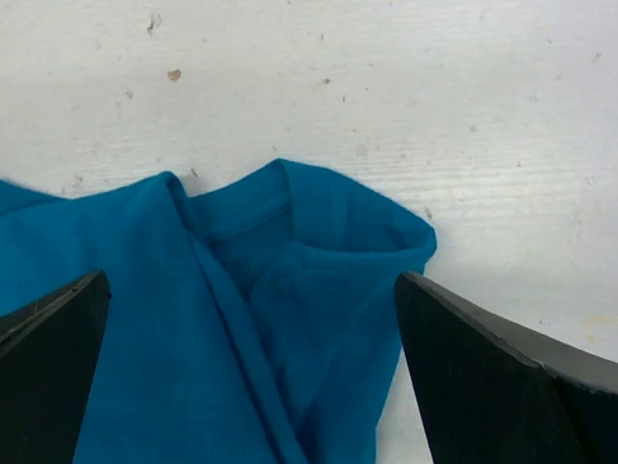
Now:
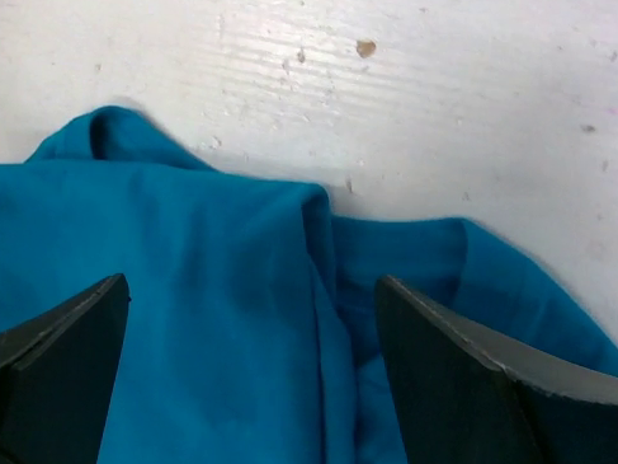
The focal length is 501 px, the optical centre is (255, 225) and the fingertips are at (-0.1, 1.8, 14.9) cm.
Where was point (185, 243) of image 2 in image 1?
[77, 253]
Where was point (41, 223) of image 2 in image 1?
out of view
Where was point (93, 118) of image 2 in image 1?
out of view
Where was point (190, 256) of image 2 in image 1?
[85, 261]
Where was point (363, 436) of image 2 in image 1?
[270, 348]
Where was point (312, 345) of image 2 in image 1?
[209, 296]
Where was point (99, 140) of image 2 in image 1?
out of view
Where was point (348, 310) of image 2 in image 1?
[225, 262]
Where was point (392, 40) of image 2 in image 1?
[190, 64]
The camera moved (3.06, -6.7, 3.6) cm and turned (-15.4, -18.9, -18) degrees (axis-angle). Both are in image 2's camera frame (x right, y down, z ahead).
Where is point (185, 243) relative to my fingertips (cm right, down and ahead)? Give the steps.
Same point in image 1: (77, 253)
Lens distortion: small
With the camera's turn undone = (77, 253) rotated by (15.4, 18.9, 18) degrees = (266, 90)
Shift in y = 90 - 243 = -153 px
Pixels from centre = 90 - 225 = -135 px
Depth = (focal length * move down - pixels from centre * move ahead) / shift = (501 * (-6.7) - (-135) * 3.6) / (-153) = (-3356.7 - (-486)) / (-153) = -2870.7 / (-153) = 18.8 cm
Right of the camera = (x - centre x) * depth / focal length = (185 - 255) * 18.8 / 501 = -2.6 cm
Down from the camera = (y - centre y) * depth / focal length = (243 - 225) * 18.8 / 501 = 0.7 cm
Offset = (right, down, depth) - fingertips = (-2.6, 0.7, 18.8) - (-0.1, 1.8, 14.9) = (-2.5, -1.1, 3.9) cm
Between the fingers? no
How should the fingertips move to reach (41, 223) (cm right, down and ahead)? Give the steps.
Same point in image 1: out of view, so can't triangulate
Depth ≈ 22.7 cm
Right of the camera = (x - centre x) * depth / focal length = (41 - 255) * 22.7 / 501 = -9.7 cm
Down from the camera = (y - centre y) * depth / focal length = (223 - 225) * 22.7 / 501 = -0.1 cm
Offset = (right, down, depth) - fingertips = (-9.7, -0.1, 22.7) - (-0.1, 1.8, 14.9) = (-9.6, -1.9, 7.8) cm
Between the fingers? no
